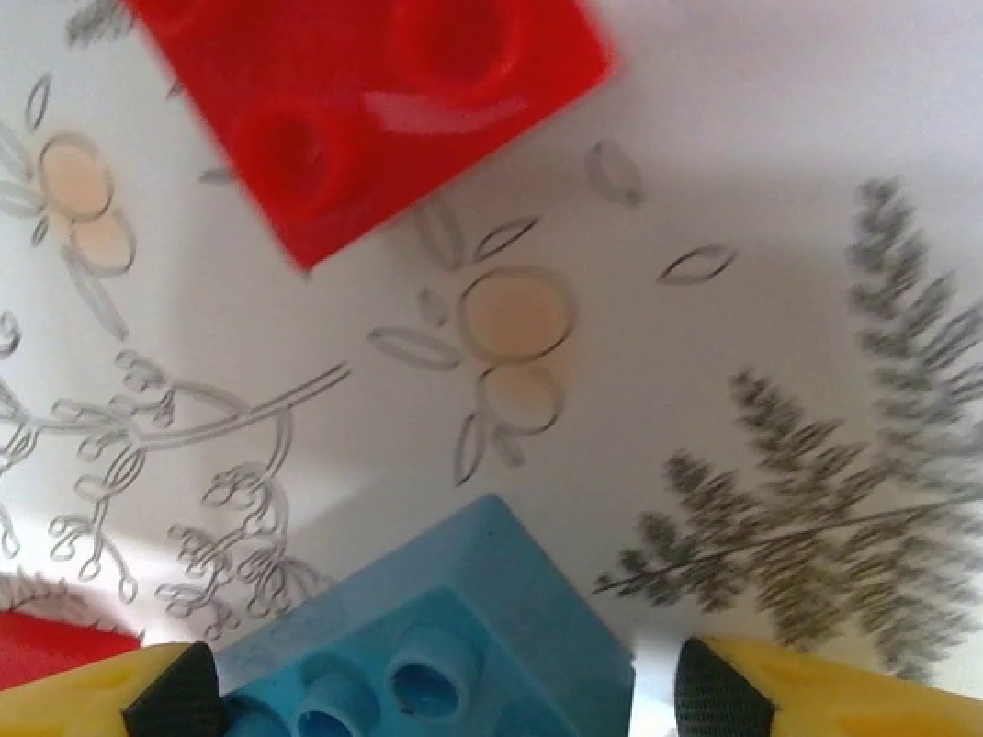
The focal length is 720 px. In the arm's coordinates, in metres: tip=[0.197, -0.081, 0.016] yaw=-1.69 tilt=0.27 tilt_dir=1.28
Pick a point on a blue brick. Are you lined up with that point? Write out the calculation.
Blue brick: pixel (432, 684)
Where the gripper would land: (451, 671)
Gap right in the image ≈ 0.000 m
Gap up in the image ≈ 0.007 m
Image right, in the arm's axes = (cos(yaw), sin(yaw)) = (cos(-1.69), sin(-1.69)) = (-0.119, -0.993)
Image up, in the arm's axes = (-sin(yaw), cos(yaw)) = (0.993, -0.119)
Move = gap right × image right + gap up × image up = 0.000 × (-0.119, -0.993) + 0.007 × (0.993, -0.119) = (0.007, -0.001) m
Goal = tip + move = (0.197, -0.081) + (0.007, -0.001) = (0.204, -0.082) m
Length of the move = √(0.007² + (-0.001)²) = 0.007 m
Lined up (within 0.02 m)? 0.007 < 0.02, so yes
